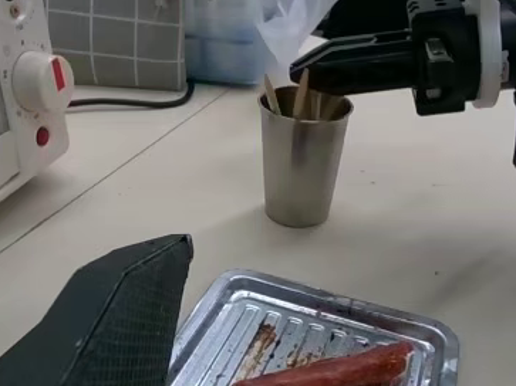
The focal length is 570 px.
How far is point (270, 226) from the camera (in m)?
0.394
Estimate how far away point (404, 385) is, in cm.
27.9
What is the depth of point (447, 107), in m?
0.327
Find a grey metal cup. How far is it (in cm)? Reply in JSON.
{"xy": [302, 149], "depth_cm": 36.1}
